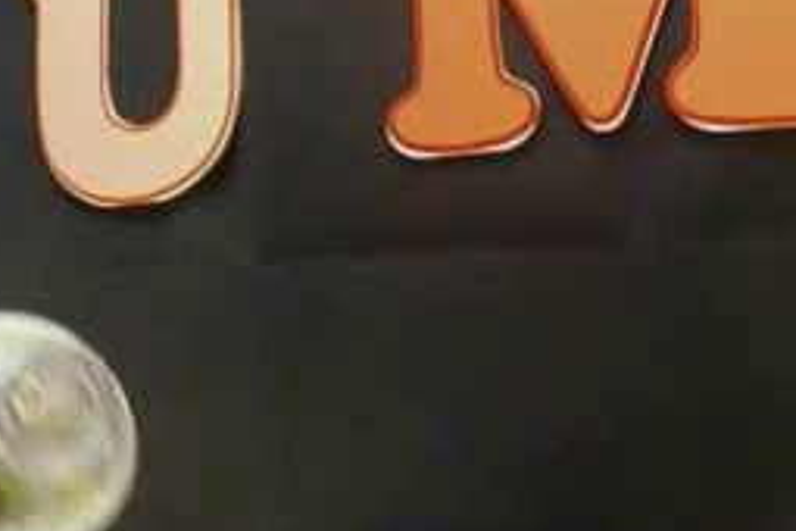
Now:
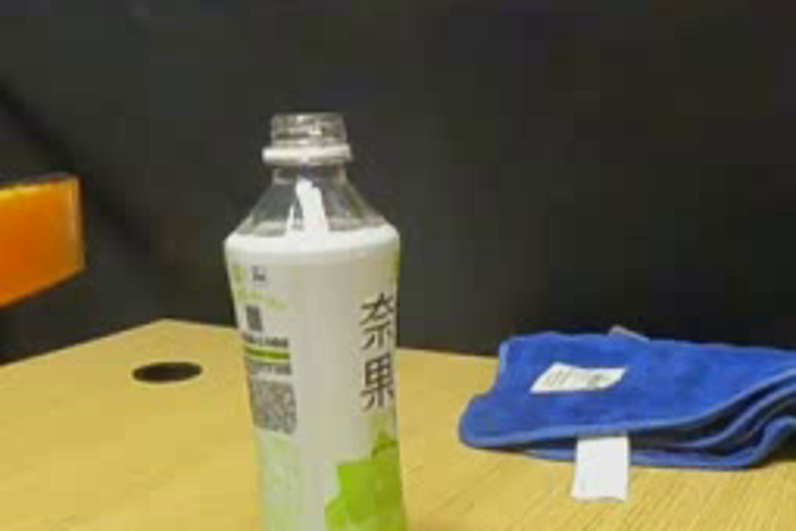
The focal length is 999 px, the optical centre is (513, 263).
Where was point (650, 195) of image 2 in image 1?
[437, 450]
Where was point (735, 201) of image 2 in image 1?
[510, 453]
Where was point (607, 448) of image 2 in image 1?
out of view
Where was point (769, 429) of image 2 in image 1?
out of view
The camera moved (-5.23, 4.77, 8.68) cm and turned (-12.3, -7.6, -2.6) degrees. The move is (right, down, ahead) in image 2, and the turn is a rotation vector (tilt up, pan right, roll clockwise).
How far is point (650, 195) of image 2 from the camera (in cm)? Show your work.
Same point in image 1: (437, 450)
Lens distortion: too large to triangulate
Depth ≈ 64.7 cm
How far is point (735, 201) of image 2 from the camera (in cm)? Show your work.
Same point in image 1: (510, 453)
Lens distortion: too large to triangulate
Depth ≈ 62.1 cm
